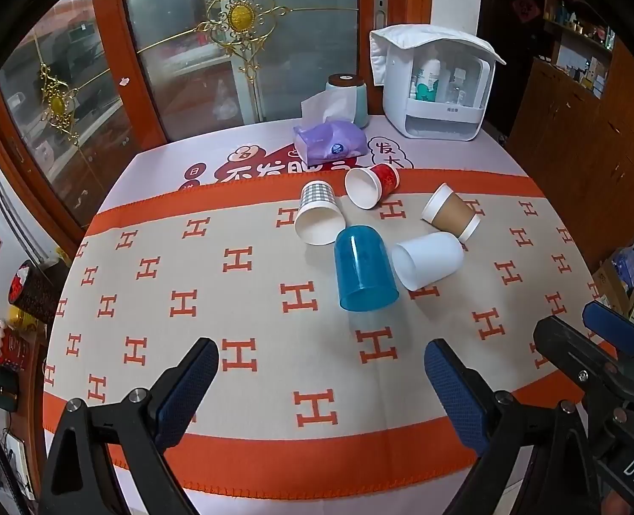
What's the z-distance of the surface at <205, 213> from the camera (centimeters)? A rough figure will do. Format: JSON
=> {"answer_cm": 46}
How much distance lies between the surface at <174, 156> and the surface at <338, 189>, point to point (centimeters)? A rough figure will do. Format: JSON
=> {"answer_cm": 48}
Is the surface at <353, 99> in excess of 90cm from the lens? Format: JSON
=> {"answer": false}
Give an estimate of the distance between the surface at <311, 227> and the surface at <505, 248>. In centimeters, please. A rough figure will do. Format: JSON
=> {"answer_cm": 35}
